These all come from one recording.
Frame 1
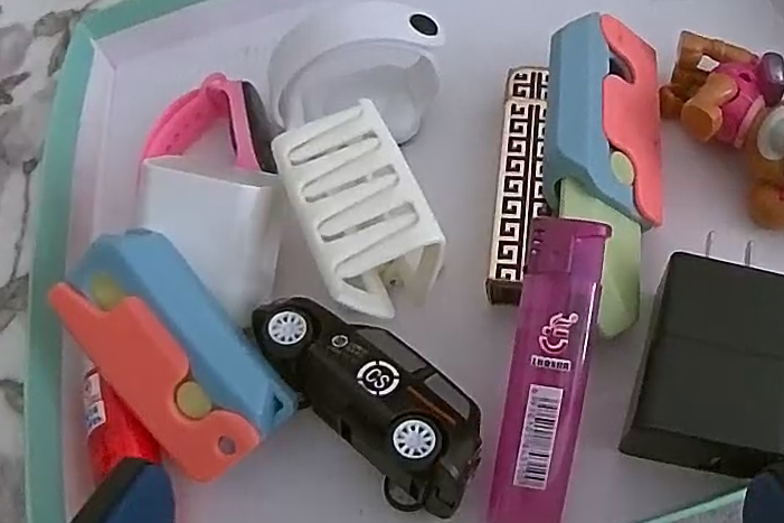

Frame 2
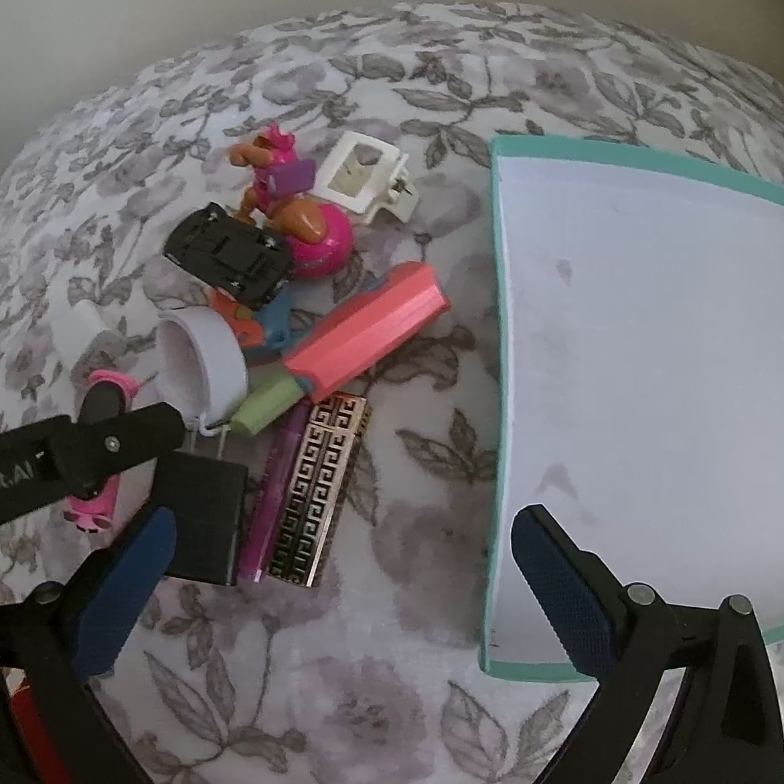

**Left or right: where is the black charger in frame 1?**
right

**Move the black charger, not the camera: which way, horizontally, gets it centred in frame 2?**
right

